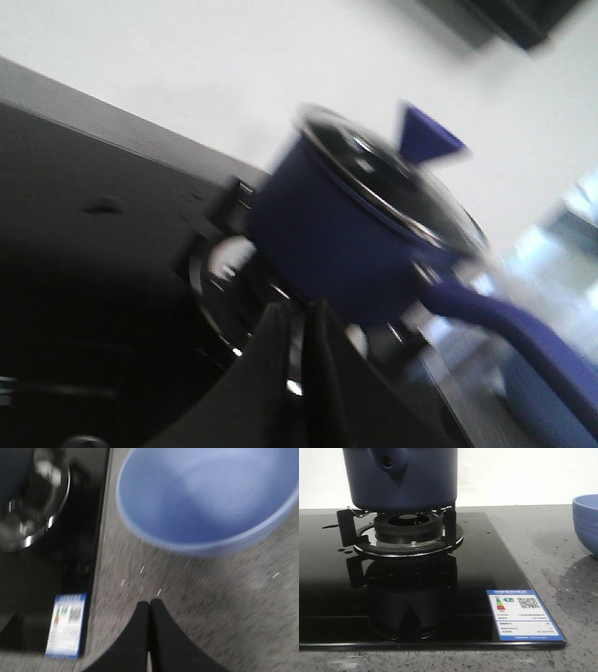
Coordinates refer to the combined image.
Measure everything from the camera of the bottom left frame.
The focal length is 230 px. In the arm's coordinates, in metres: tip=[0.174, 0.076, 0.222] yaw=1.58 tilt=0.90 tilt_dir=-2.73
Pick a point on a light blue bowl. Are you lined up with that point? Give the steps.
Light blue bowl: at (205, 499)
Going straight down, the gripper lands at: (203, 634)
Error right in the image: about 0.021 m
Error up in the image: about 0.131 m
Image right, in the arm's axes = (cos(yaw), sin(yaw)) = (cos(1.58), sin(1.58)) = (-0.009, 1.000)
Image up, in the arm's axes = (-sin(yaw), cos(yaw)) = (-1.000, -0.009)
Move = error right * image right + error up * image up = 0.021 * (-0.009, 1.000) + 0.131 * (-1.000, -0.009) = (-0.131, 0.020) m
Goal = tip + move = (0.174, 0.076) + (-0.131, 0.020) = (0.043, 0.096) m
Distance to move = sqrt((-0.131)^2 + 0.020^2) = 0.133 m
Lined up (within 0.02 m)? 0.133 >= 0.02, so no
